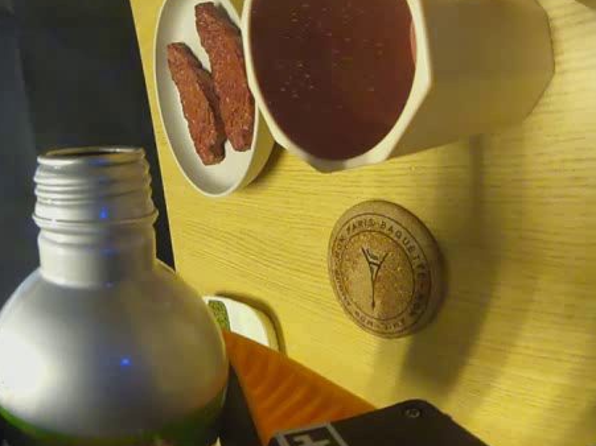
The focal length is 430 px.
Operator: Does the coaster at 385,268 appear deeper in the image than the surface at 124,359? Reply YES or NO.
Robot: YES
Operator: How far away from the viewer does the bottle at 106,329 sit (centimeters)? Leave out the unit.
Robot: 8.6
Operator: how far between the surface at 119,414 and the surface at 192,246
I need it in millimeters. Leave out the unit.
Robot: 413
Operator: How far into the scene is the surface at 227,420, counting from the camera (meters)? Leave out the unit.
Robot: 0.108
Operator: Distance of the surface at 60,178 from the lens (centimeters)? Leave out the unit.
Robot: 8.1
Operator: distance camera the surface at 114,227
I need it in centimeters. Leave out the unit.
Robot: 8.8
